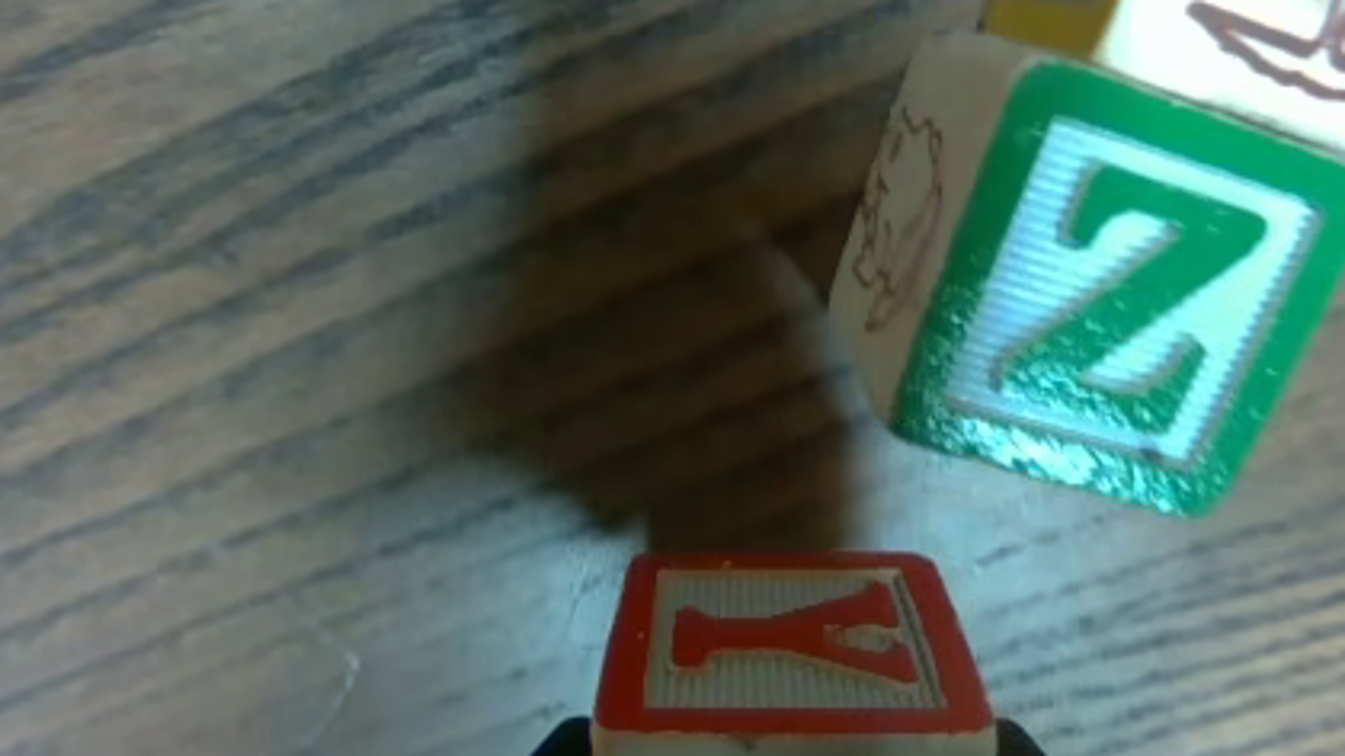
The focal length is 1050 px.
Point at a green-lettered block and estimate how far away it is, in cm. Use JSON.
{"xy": [1103, 248], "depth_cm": 7.6}
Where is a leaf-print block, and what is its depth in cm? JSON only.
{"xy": [789, 709], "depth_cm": 8.1}
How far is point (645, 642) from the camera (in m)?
0.09
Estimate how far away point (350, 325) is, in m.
0.10
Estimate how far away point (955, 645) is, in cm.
8.9
